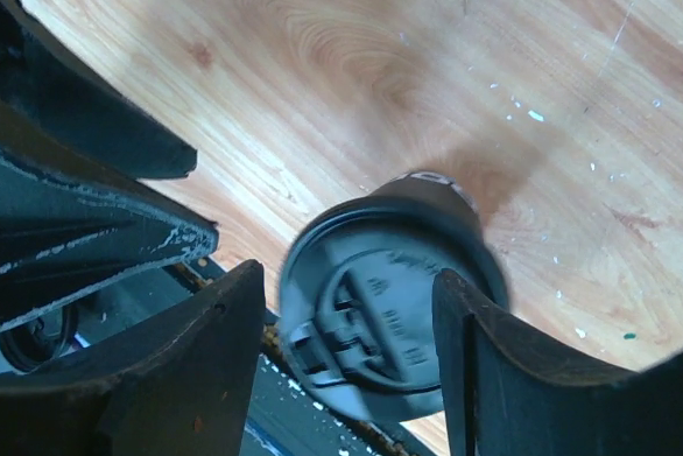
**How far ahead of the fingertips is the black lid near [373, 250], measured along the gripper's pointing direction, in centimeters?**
1.7 cm

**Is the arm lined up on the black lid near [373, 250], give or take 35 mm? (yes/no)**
yes

